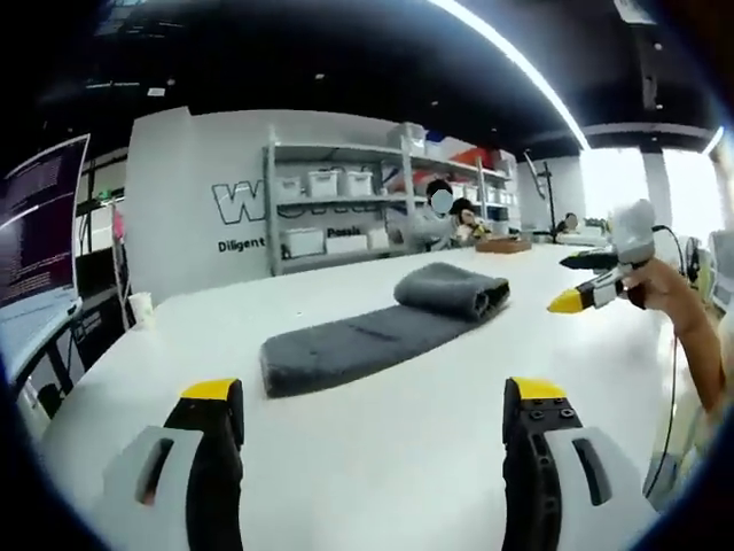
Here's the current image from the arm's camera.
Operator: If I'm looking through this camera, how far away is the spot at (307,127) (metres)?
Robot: About 2.574 metres.
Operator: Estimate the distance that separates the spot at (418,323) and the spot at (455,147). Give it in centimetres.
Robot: About 461.9 centimetres apart.
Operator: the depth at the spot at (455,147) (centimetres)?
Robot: Roughly 395.8 centimetres from the viewpoint.
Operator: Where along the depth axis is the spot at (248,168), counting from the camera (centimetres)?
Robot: About 229.4 centimetres.
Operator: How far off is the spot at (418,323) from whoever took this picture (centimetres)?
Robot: It's 37.5 centimetres away.
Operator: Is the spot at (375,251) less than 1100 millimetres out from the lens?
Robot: No.
